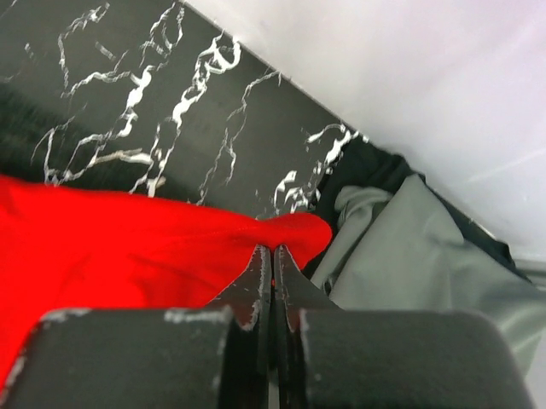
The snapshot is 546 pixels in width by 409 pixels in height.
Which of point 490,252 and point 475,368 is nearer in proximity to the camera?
point 475,368

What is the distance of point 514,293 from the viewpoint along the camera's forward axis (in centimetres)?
29.9

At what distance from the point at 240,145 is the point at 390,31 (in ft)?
0.448

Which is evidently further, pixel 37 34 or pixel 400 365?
pixel 37 34

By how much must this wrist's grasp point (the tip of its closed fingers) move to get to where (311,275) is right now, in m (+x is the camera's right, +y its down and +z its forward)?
(0.029, 0.033, 0.112)

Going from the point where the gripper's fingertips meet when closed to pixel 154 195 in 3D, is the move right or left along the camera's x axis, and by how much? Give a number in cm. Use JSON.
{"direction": "left", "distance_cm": 9.0}

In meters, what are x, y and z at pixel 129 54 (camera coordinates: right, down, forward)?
(-0.111, -0.115, 0.249)

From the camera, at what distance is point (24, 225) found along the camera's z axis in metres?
0.228

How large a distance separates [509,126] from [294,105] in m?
0.164

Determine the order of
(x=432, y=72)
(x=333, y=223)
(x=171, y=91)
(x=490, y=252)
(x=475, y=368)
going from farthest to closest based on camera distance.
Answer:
(x=490, y=252)
(x=333, y=223)
(x=171, y=91)
(x=432, y=72)
(x=475, y=368)

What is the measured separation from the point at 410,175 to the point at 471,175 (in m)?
0.068

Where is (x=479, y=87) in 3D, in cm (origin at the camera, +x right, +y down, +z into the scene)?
(12.9, -7.7, 21.0)

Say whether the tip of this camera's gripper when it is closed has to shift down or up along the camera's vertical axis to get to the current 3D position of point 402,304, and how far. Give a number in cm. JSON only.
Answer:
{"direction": "down", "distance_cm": 5.6}

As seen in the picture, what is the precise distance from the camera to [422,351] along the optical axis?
1.24 inches

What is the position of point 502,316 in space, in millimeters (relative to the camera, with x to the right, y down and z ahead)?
(192, 92, 280)

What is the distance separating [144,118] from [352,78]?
16.3cm

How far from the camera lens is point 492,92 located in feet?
0.685

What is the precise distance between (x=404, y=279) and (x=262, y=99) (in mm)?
190

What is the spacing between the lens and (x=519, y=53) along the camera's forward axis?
17.9 centimetres

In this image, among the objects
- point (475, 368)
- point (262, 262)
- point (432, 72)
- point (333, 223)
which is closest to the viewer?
point (475, 368)

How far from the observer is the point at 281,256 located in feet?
0.413

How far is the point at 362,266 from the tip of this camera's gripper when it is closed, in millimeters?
122

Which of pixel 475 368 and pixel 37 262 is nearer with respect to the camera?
pixel 475 368

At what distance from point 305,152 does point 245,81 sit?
80mm

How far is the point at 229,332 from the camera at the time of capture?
3.7 cm

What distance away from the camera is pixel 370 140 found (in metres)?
0.322

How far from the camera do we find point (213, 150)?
10.59 inches
